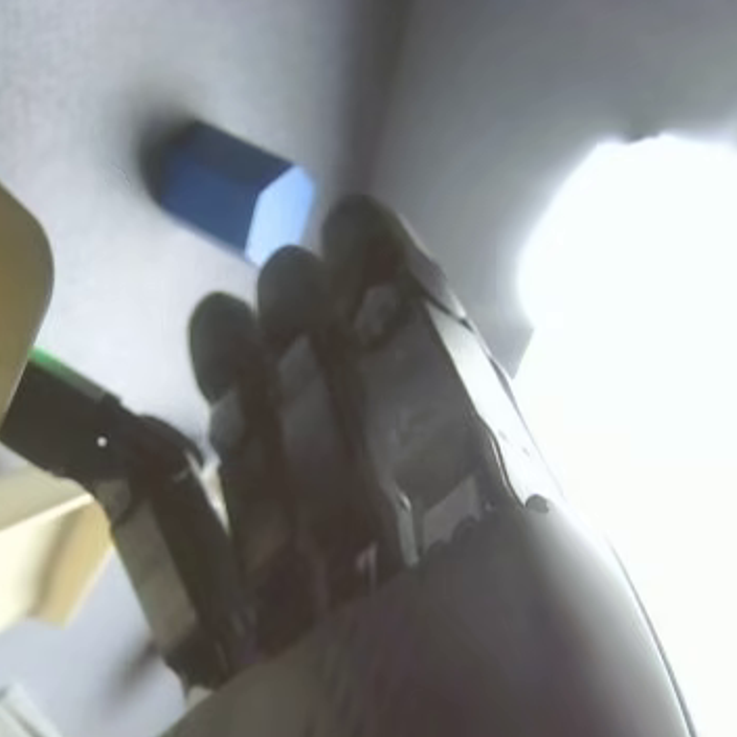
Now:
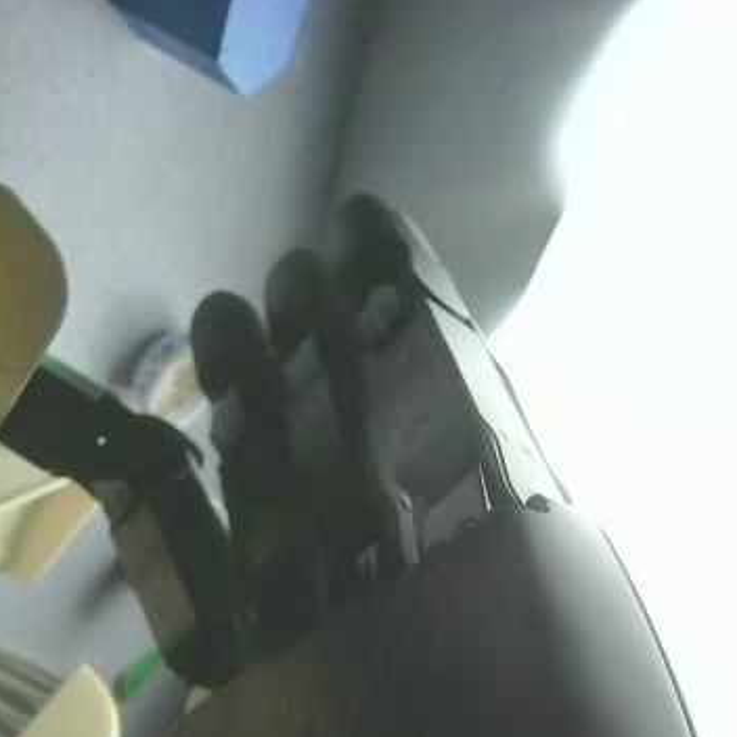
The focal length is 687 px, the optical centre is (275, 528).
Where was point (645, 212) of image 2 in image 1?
[609, 326]
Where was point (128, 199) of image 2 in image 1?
[168, 342]
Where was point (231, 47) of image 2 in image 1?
[255, 241]
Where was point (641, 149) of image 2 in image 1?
[600, 277]
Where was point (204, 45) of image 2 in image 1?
[232, 238]
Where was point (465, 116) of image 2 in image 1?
[449, 249]
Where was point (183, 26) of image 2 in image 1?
[216, 224]
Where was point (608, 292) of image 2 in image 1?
[583, 390]
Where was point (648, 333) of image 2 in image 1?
[621, 424]
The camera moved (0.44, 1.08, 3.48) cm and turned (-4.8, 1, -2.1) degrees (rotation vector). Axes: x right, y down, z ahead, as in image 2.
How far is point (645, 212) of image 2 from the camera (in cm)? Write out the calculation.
Match in image 1: (609, 326)
Lens distortion: small
Corrected for the turn = (609, 326) rotated by (4.8, -1, 2.1) degrees = (612, 276)
Shift in y = 276 - 212 = 64 px
Pixels from centre = 276 - 528 = -252 px
Depth = (focal length * move down - pixels from centre * move ahead) / shift = (687 * 1.08 - (-252) * 3.48) / 64 = (741.96 - (-876.96)) / 64 = 1618.92 / 64 = 25.3 cm
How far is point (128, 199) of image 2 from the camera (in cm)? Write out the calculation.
Match in image 1: (168, 342)
Lens distortion: small
Corrected for the turn = (168, 342) rotated by (4.8, -1, 2.1) degrees = (161, 274)
Shift in y = 274 - 199 = 75 px
Pixels from centre = 274 - 528 = -254 px
Depth = (focal length * move down - pixels from centre * move ahead) / shift = (687 * 1.08 - (-254) * 3.48) / 75 = (741.96 - (-883.92)) / 75 = 1625.88 / 75 = 21.7 cm
